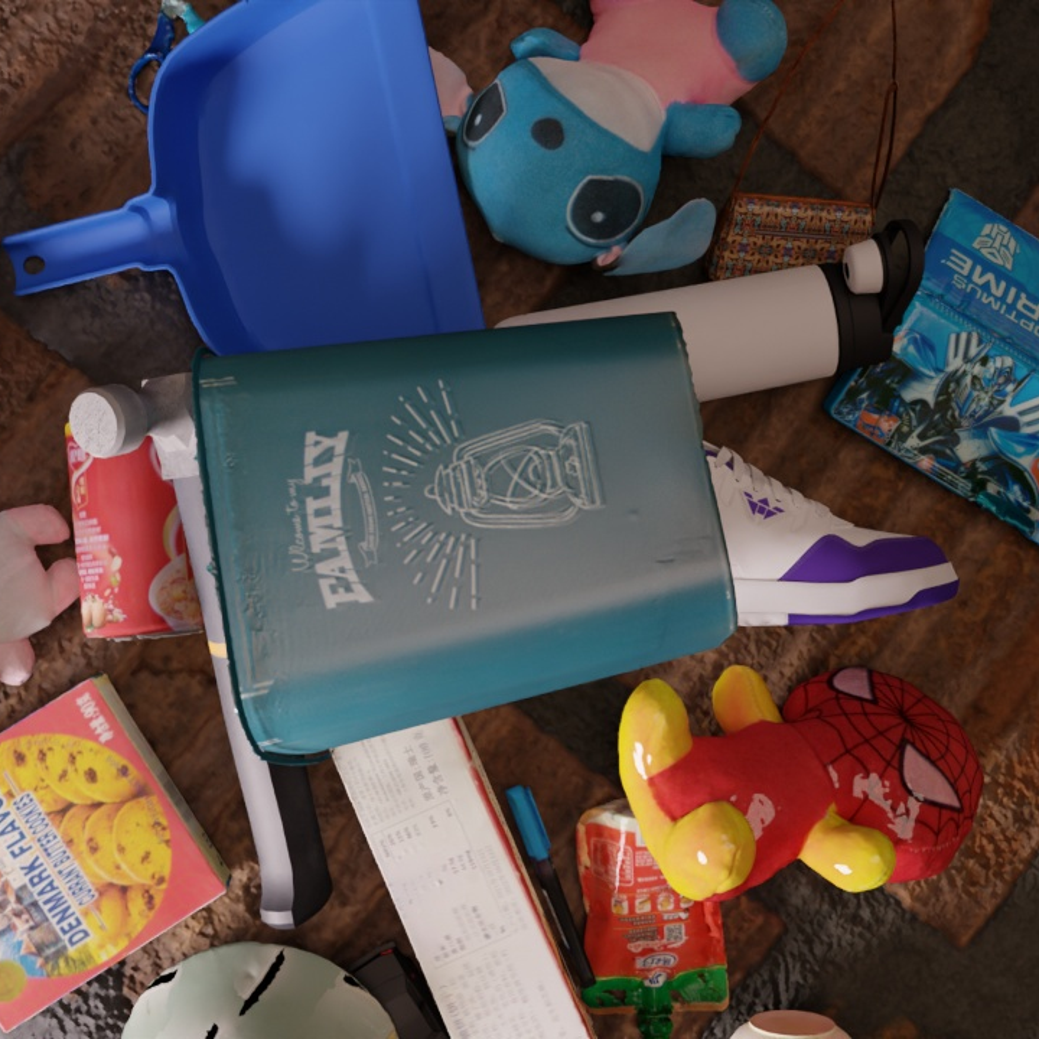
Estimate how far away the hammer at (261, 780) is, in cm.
72.4
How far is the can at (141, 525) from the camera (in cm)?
73.6
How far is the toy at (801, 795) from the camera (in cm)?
73.8
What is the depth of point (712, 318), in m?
0.704
